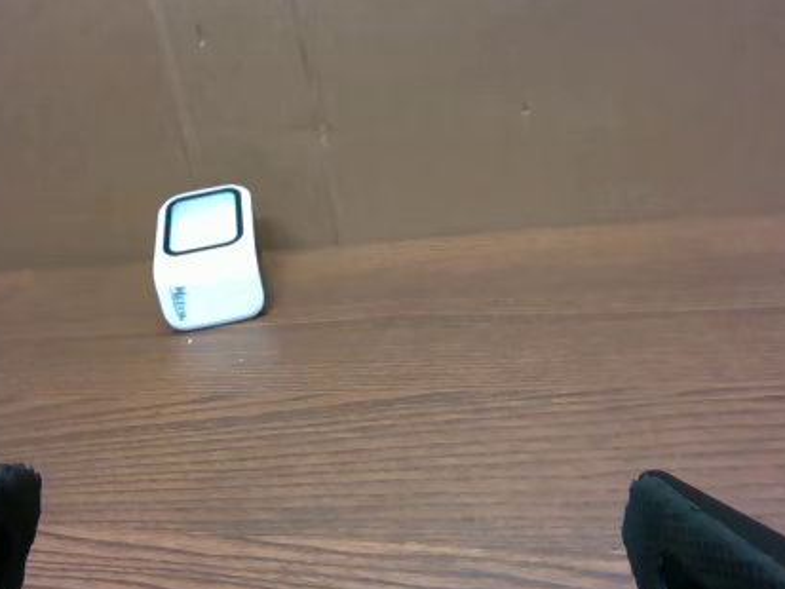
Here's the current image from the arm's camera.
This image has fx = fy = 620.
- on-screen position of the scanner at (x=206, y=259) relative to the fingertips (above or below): Above
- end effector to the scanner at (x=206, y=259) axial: 41.1 centimetres
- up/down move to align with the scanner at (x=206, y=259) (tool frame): Down: 13.7 centimetres
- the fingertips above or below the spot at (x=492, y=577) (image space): Above
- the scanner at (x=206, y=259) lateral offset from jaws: Left: 11.1 centimetres
